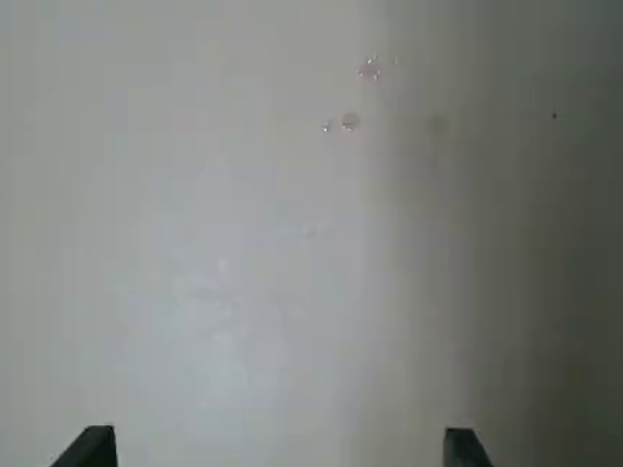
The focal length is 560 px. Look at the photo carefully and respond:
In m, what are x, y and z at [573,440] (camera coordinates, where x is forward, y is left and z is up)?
(0.569, -0.274, -0.217)

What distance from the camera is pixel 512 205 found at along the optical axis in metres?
0.541

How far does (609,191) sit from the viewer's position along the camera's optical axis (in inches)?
21.07

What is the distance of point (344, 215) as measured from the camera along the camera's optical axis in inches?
21.59

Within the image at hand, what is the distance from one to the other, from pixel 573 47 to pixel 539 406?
354 mm

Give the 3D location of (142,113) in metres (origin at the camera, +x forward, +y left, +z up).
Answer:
(0.543, 0.164, 0.116)

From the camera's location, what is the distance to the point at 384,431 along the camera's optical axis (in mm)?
576

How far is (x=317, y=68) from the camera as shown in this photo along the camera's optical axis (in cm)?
53.1

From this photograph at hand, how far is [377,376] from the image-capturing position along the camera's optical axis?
1.865 feet

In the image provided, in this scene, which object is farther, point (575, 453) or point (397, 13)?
point (575, 453)

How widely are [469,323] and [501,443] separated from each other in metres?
0.137

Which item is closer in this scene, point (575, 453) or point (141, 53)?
point (141, 53)

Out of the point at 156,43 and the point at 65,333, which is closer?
the point at 156,43

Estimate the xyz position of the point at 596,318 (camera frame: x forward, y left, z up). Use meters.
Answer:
(0.552, -0.286, -0.086)

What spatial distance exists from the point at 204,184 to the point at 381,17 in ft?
0.755

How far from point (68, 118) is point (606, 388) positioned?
606 mm

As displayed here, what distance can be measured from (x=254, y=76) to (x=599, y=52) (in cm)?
32.3

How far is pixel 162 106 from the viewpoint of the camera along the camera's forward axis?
541 mm

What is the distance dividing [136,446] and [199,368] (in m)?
0.115

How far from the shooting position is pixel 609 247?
21.34 inches

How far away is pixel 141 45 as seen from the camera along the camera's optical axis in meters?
0.535
